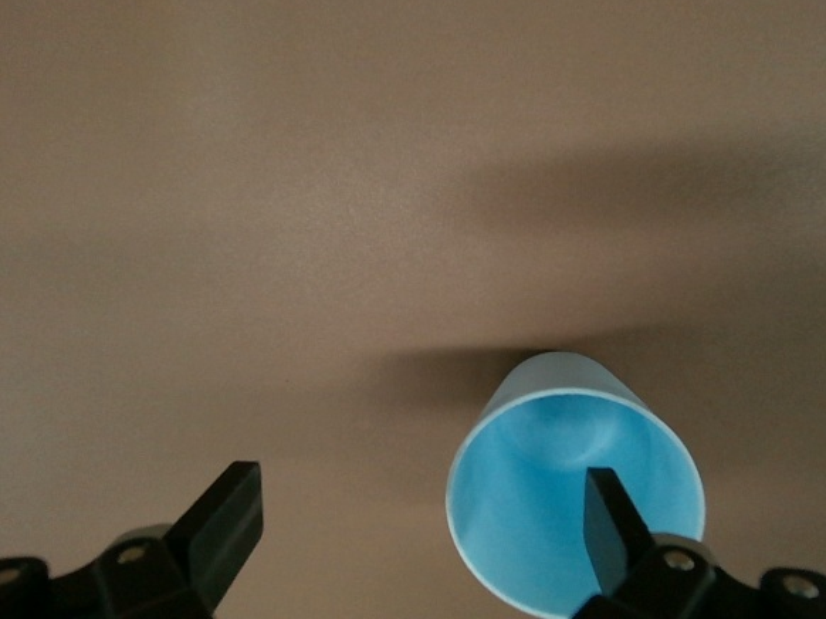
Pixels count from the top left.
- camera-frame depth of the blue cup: 24 centimeters.
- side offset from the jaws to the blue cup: Right 5 centimeters.
